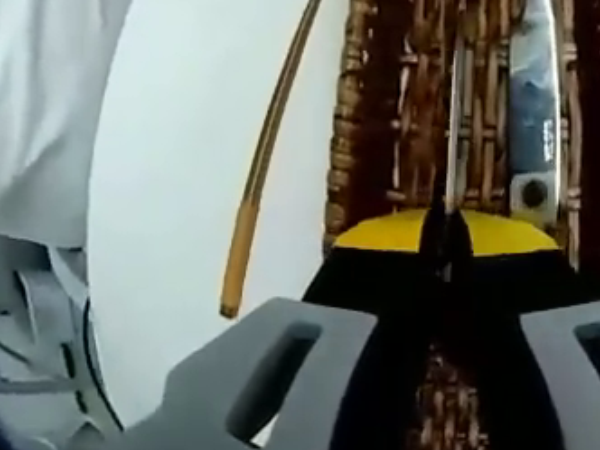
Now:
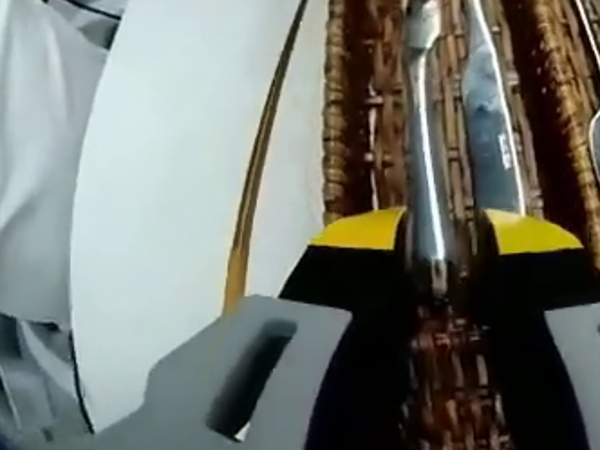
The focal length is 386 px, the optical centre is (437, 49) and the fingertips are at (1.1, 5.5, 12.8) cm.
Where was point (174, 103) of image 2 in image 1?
[198, 43]
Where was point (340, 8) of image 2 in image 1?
out of view
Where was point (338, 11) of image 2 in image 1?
out of view
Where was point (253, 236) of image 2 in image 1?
[265, 195]
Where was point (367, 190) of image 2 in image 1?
[388, 163]
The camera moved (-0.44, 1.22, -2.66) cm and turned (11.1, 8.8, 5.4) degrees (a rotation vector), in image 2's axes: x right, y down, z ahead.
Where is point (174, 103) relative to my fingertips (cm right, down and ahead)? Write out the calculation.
In image 1: (198, 43)
Lens distortion: too large to triangulate
Depth ~ 19.2 cm
Right of the camera ~ -16.0 cm
Down from the camera ~ 3.3 cm
Offset = (right, down, depth) - fingertips = (-16.0, 3.3, 19.2) - (1.1, 5.5, 12.8) = (-17.1, -2.2, 6.4) cm
Would closing now pinch that exact spot? no
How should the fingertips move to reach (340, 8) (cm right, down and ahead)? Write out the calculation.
In image 1: out of view, so can't triangulate
Depth ~ 15.3 cm
Right of the camera ~ -4.0 cm
Down from the camera ~ -1.7 cm
Offset = (right, down, depth) - fingertips = (-4.0, -1.7, 15.3) - (1.1, 5.5, 12.8) = (-5.1, -7.2, 2.5) cm
Would closing now pinch that exact spot? no
